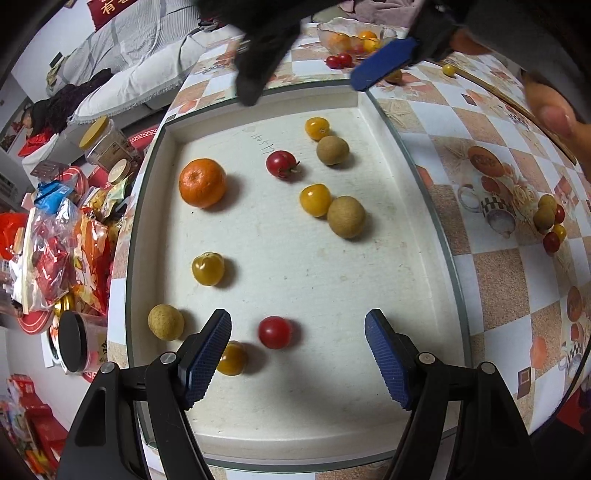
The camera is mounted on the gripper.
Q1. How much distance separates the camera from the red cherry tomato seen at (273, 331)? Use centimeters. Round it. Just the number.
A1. 12

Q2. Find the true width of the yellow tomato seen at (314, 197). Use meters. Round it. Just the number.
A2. 0.02

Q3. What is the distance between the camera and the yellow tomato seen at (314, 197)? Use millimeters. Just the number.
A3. 144

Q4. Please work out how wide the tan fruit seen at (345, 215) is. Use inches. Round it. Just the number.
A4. 1

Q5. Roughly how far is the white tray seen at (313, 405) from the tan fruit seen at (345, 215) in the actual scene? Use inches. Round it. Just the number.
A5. 5

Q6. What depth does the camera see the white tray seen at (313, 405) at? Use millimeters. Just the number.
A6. 120

